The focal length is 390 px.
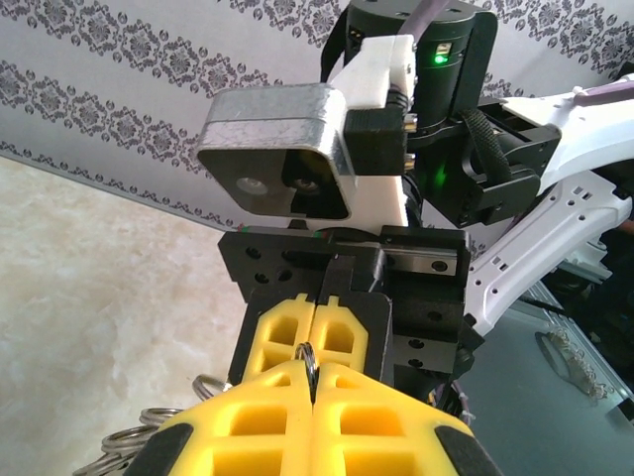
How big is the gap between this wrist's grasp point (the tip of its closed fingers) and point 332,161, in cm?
5.6

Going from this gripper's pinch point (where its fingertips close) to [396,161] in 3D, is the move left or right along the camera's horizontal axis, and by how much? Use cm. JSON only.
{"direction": "right", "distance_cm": 2.5}

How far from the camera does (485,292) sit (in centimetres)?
40.4

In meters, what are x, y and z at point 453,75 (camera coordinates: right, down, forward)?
(0.066, -0.076, 0.179)

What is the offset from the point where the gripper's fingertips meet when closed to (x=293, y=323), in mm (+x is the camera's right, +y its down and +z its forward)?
(-7, -5, 44)

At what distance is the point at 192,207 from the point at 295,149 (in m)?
0.652

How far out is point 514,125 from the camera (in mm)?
253

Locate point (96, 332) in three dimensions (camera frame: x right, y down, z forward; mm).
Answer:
(-222, 95, 401)

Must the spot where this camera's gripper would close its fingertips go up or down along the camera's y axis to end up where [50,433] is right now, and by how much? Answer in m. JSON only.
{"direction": "down", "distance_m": 0.122}

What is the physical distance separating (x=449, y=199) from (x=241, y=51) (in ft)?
1.546

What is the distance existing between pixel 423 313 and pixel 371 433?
0.095m

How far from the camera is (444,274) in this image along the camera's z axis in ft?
0.503

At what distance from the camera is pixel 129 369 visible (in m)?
0.383

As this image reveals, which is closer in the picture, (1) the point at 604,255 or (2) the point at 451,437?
(2) the point at 451,437

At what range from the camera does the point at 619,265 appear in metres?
1.255

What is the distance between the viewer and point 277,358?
13.2cm

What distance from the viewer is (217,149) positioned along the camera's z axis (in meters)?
0.106

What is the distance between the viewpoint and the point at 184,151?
26.00 inches

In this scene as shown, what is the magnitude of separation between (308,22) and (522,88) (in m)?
0.353

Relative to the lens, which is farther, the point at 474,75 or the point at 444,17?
the point at 474,75

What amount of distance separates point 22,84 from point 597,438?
104.2 centimetres

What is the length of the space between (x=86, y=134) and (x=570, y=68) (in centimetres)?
78.4

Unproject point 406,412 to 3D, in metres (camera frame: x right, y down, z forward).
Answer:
(0.017, 0.030, 0.069)

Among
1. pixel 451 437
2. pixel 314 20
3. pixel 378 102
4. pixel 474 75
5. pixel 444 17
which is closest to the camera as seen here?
pixel 451 437

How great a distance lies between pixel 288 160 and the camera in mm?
105

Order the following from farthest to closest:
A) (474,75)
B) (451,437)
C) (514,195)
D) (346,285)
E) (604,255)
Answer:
(604,255) → (514,195) → (474,75) → (346,285) → (451,437)

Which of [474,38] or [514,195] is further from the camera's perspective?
[514,195]
